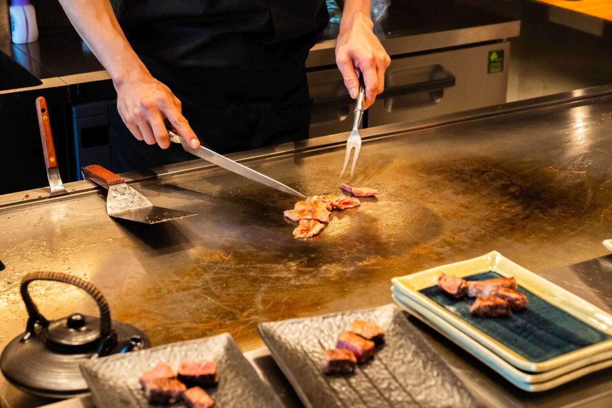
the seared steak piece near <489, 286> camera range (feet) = 4.5
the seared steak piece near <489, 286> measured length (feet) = 0.2
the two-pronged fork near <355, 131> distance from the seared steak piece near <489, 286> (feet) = 1.6
